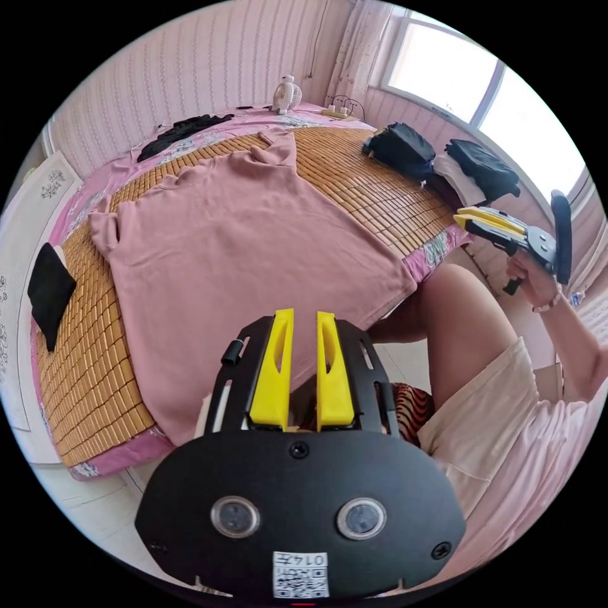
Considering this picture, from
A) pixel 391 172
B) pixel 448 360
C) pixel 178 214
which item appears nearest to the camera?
pixel 448 360

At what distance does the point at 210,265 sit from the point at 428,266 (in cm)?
62.6

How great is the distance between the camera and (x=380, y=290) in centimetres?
39.8

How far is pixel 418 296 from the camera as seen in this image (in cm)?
50.9

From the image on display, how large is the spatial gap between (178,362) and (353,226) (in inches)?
20.65

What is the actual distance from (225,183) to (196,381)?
59.7 centimetres

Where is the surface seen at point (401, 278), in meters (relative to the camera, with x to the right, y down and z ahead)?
(0.248, -0.081, 0.420)

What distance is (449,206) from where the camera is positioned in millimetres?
636

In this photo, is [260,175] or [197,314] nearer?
[197,314]

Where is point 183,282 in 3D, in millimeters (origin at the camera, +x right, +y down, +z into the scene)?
(-268, -61, 336)

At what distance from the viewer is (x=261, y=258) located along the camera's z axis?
0.375 metres

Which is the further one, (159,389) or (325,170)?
(325,170)

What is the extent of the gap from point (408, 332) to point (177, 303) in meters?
0.704

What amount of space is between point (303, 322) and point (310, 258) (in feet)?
0.484

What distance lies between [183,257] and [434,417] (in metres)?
0.633

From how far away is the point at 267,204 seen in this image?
1.455 feet

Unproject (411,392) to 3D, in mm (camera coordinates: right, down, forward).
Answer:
(245, 190, 345)

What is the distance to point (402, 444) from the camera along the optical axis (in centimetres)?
4.6

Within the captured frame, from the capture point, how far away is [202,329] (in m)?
0.309

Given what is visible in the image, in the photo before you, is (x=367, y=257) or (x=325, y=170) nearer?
(x=367, y=257)

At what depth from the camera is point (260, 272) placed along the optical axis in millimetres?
364

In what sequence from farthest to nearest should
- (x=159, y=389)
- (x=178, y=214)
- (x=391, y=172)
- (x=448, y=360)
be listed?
(x=391, y=172)
(x=178, y=214)
(x=448, y=360)
(x=159, y=389)

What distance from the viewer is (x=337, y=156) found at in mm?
645
